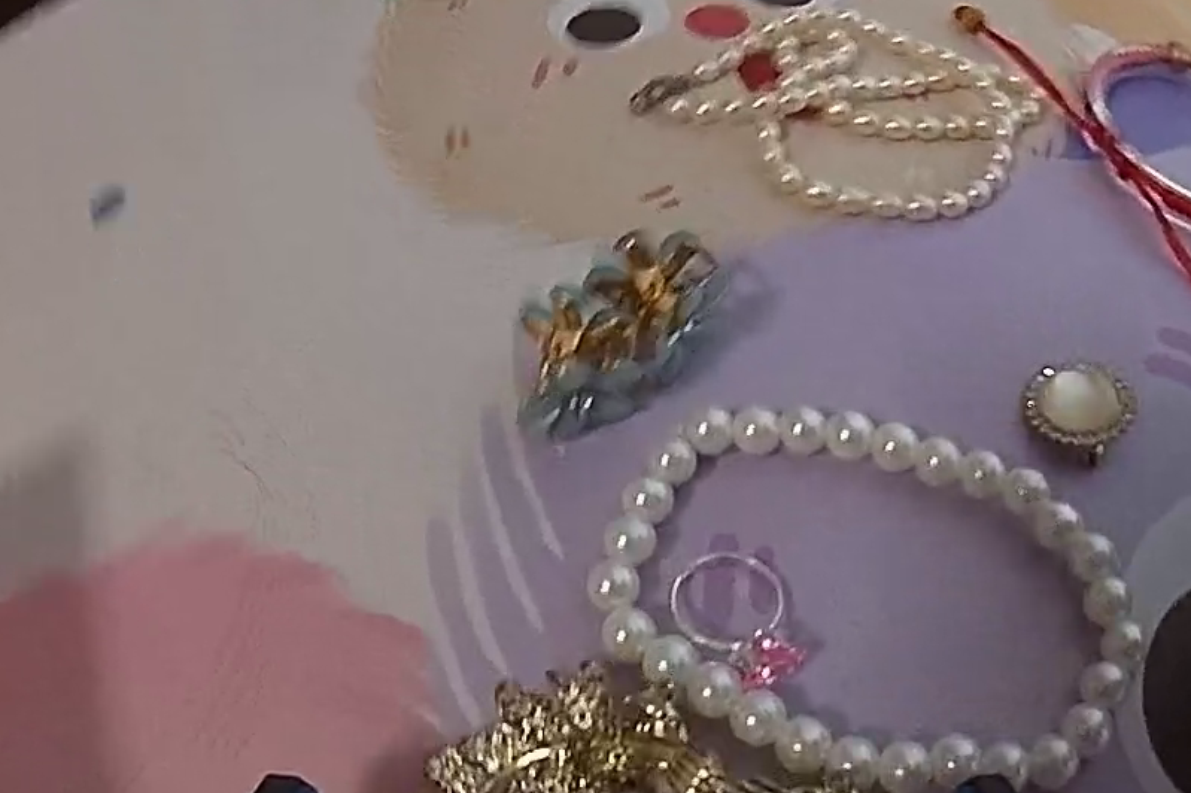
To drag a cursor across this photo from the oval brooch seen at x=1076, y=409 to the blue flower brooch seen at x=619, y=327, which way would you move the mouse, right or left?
left
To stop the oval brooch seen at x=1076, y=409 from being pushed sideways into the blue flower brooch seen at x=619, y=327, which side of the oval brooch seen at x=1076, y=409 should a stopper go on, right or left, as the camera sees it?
left
